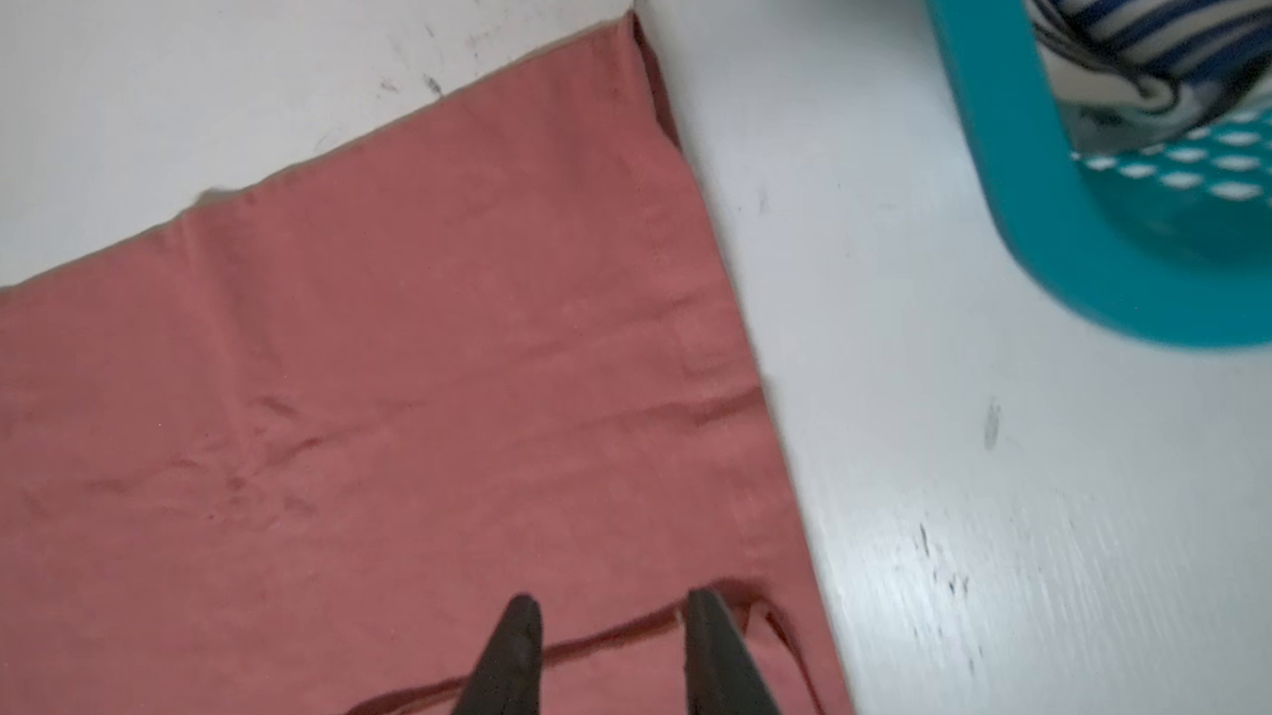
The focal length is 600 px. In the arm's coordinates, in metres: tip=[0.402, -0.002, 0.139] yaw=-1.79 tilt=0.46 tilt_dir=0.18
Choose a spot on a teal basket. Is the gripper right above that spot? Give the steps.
Teal basket: at (1255, 231)
Going straight down, the gripper lands at: (664, 420)
Gap right in the picture ~ 0.114 m
Gap up in the picture ~ 0.059 m
Picture right, in the arm's axes = (cos(yaw), sin(yaw)) = (cos(-1.79), sin(-1.79)) = (-0.217, -0.976)
Picture up, in the arm's axes = (-sin(yaw), cos(yaw)) = (0.976, -0.217)
Move = gap right * picture right + gap up * picture up = 0.114 * (-0.217, -0.976) + 0.059 * (0.976, -0.217) = (0.033, -0.124) m
New position = tip + move = (0.402, -0.002) + (0.033, -0.124) = (0.435, -0.126) m
Length of the move = sqrt(0.033**2 + (-0.124)**2) = 0.128 m
Lined up (within 0.02 m)? 0.128 >= 0.02, so no
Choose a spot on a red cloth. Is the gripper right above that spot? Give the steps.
Red cloth: at (224, 466)
Going straight down, the gripper lands at: (664, 420)
Gap right in the picture ~ -0.188 m
Gap up in the picture ~ -0.027 m
Picture right, in the arm's axes = (cos(yaw), sin(yaw)) = (cos(-1.79), sin(-1.79)) = (-0.217, -0.976)
Picture up, in the arm's axes = (-sin(yaw), cos(yaw)) = (0.976, -0.217)
Move = gap right * picture right + gap up * picture up = -0.188 * (-0.217, -0.976) + (-0.027) * (0.976, -0.217) = (0.014, 0.189) m
New position = tip + move = (0.402, -0.002) + (0.014, 0.189) = (0.416, 0.187) m
Length of the move = sqrt(0.014**2 + 0.189**2) = 0.190 m
Lined up (within 0.02 m)? 0.190 >= 0.02, so no
